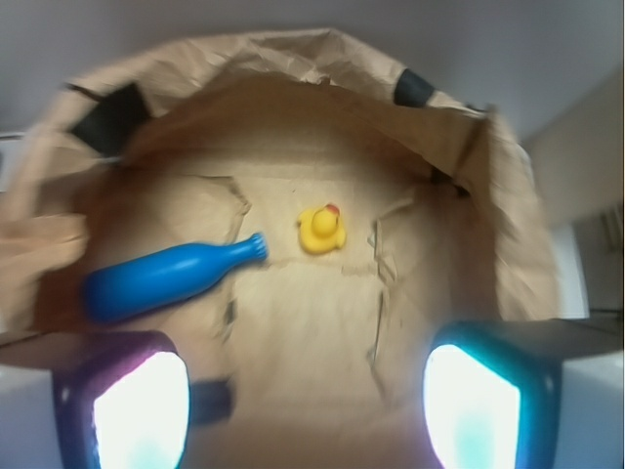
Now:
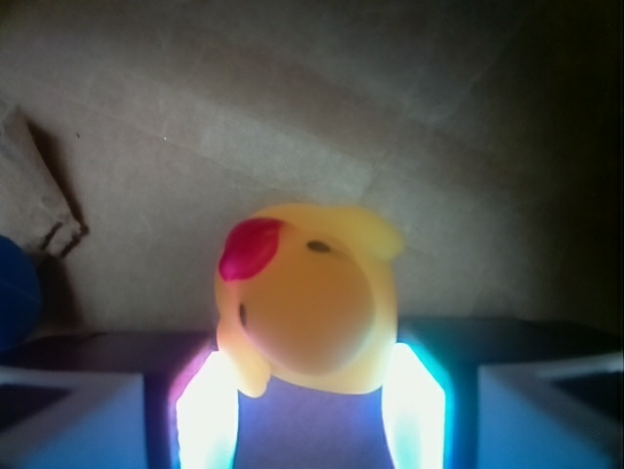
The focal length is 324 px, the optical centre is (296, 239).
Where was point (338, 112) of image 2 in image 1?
[300, 156]
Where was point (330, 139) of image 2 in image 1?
[300, 163]
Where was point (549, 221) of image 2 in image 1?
[364, 161]
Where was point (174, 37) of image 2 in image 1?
[256, 153]
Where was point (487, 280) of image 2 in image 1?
[356, 182]
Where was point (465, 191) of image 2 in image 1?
[338, 162]
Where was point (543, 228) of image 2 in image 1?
[364, 163]
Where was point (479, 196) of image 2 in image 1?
[343, 162]
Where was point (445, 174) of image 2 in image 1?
[332, 160]
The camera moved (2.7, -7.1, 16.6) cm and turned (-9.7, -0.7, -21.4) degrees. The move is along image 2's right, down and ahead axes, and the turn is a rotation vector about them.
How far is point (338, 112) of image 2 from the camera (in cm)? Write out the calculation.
Same point in image 1: (300, 156)
Lens distortion: small
Without the rotation = (300, 156) rotated by (9.7, 0.7, 21.4) degrees = (347, 104)
Shift in x = 347 − 338 = 9 px, too small to triangulate
Depth ≈ 5.9 cm
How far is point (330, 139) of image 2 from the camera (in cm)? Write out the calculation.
Same point in image 1: (300, 163)
Lens distortion: small
Without the rotation = (300, 163) rotated by (9.7, 0.7, 21.4) degrees = (344, 111)
Shift in y = 111 − 139 = -28 px
Pixels from centre = 111 − 239 = -128 px
Depth = (focal length × move down − pixels from centre × move ahead) ÷ shift = (324 × (-7.1) − (-128) × 16.6) ÷ (-28) = (-2300.4 − (-2124.8)) ÷ (-28) = -175.6 ÷ (-28) = 6.3 cm
